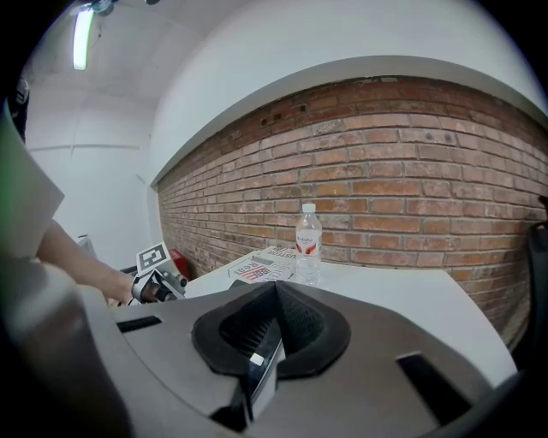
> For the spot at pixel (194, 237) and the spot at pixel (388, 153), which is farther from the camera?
the spot at pixel (194, 237)
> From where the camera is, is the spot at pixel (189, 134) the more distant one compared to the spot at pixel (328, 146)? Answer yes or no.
yes
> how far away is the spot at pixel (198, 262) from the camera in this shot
110.8 cm
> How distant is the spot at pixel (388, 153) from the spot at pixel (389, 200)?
15.5 cm
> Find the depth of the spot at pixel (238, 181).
67.1 cm
